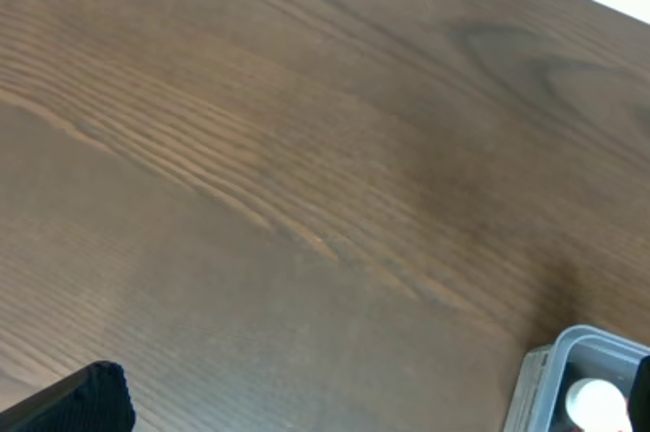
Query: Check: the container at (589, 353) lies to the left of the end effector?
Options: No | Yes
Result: No
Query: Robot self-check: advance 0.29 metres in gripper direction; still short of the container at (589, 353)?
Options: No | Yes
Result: No
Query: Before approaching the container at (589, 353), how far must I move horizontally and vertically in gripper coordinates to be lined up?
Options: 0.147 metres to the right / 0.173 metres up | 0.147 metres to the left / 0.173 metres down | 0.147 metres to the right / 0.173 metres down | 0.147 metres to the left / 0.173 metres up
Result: 0.147 metres to the right / 0.173 metres down
